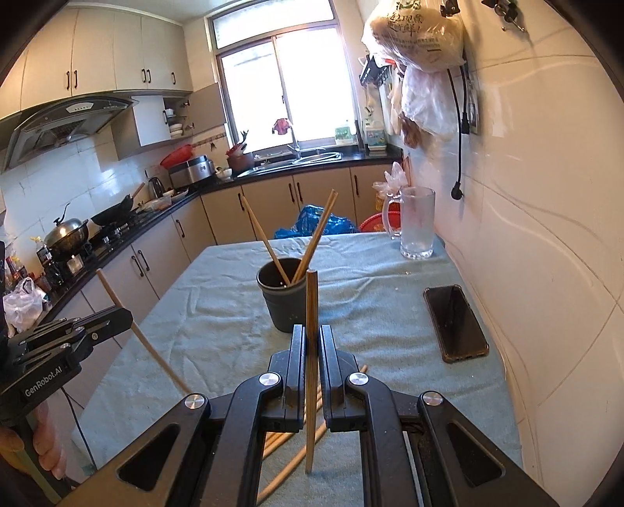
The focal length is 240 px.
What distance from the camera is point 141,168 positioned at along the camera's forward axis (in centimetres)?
151.1

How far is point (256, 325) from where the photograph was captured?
16.15 inches

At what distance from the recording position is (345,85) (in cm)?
154.4

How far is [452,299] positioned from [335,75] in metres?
2.023

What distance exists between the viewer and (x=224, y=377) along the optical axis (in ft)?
1.062

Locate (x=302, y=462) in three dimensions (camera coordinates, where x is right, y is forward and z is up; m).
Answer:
(-0.006, 0.204, -0.219)

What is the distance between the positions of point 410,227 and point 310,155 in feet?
5.123

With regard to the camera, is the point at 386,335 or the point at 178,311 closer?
the point at 386,335

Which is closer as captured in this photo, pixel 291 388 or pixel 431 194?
pixel 291 388

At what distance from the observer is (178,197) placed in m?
1.411

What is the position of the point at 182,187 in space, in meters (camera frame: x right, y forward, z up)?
(-0.944, 1.555, 0.609)

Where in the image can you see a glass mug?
(417, 222)

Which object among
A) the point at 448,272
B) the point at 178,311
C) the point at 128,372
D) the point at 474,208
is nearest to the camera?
the point at 128,372

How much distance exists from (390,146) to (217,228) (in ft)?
4.685

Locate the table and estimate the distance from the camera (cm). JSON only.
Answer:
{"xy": [218, 335], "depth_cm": 40.1}

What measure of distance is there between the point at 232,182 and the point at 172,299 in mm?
1210

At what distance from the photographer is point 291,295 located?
1.122 ft

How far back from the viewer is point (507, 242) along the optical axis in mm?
382

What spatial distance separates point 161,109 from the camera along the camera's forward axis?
4.310 ft

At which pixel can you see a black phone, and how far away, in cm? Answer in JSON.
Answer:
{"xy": [454, 322], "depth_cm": 32.3}
